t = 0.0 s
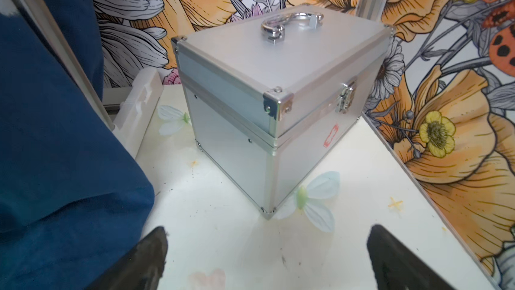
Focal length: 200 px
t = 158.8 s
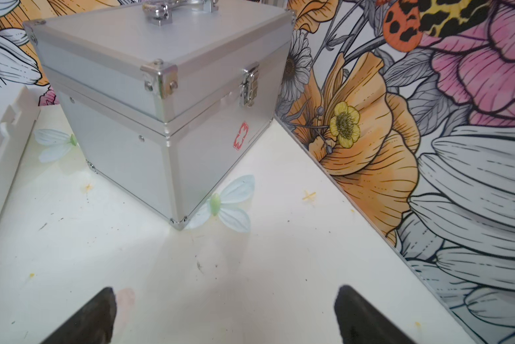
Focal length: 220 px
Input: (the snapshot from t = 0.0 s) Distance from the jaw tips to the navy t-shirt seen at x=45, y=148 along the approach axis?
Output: 6.8 centimeters
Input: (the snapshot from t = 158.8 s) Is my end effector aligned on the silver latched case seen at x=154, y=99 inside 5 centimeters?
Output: no
